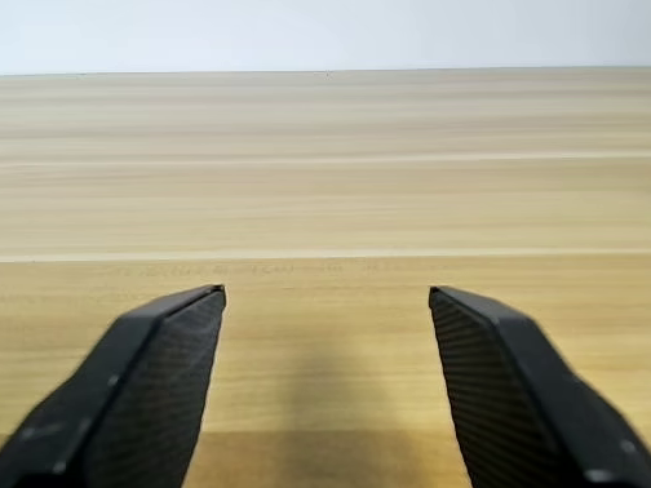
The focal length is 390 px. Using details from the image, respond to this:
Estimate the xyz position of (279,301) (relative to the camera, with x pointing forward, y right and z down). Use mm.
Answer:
(170, -20, 25)

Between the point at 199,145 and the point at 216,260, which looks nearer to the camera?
the point at 216,260

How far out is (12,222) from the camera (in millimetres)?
227

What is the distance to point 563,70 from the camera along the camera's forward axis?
1.719 feet

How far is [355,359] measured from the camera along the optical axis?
142 millimetres

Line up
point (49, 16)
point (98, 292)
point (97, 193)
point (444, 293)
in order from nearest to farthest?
1. point (444, 293)
2. point (98, 292)
3. point (97, 193)
4. point (49, 16)

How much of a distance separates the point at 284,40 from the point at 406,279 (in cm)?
43.1

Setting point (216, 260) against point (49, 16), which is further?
point (49, 16)

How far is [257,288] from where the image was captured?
0.177m

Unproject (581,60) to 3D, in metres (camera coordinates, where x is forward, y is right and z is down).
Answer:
(0.534, 0.343, -0.246)

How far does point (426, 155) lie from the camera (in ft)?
1.003

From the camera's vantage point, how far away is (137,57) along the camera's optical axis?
0.504 meters

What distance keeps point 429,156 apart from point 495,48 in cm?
32.2

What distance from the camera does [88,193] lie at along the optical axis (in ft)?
0.839

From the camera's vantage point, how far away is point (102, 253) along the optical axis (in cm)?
19.9

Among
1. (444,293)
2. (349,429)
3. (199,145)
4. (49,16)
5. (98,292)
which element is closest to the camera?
(444,293)

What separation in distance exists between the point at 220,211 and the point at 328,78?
13.52 inches

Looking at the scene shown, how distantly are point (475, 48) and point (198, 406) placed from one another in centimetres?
57.0

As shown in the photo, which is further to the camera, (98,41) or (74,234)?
(98,41)

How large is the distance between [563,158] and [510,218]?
11.4 centimetres

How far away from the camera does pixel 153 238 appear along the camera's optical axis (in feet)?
0.692

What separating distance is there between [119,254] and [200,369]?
13.7 cm

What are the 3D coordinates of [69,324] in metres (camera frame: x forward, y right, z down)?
(0.158, -0.105, 0.033)
